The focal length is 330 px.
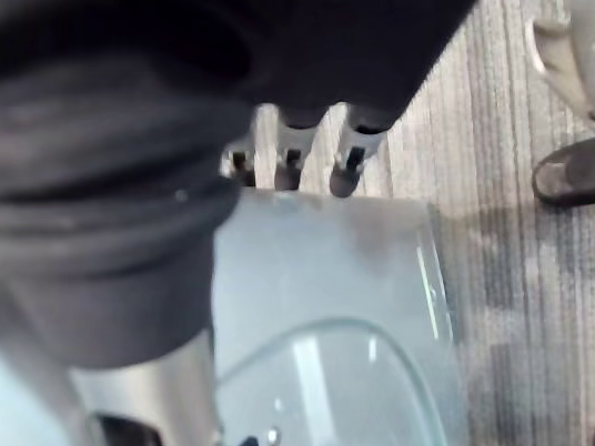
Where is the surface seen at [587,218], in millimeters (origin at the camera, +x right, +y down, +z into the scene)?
(314, -5, 371)

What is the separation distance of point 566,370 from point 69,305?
1.706ft

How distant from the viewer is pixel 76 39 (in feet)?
0.13

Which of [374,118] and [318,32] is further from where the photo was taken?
[374,118]

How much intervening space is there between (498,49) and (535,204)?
179mm

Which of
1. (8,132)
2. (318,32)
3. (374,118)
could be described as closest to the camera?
(8,132)

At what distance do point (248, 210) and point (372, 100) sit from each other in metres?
0.09

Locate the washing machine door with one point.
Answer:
[320, 265]

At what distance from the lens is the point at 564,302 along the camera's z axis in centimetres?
38.9

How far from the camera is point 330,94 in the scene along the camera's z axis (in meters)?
0.09

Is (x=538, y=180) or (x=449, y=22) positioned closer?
(x=449, y=22)

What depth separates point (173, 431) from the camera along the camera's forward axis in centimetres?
6.3

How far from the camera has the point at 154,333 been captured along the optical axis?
0.06m

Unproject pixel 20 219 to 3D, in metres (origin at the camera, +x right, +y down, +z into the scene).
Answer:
(-0.039, -0.001, 0.046)

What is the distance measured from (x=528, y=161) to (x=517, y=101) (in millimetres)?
68

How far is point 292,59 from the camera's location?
72mm

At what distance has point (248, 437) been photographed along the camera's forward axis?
0.421 feet

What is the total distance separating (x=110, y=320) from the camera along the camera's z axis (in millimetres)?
54
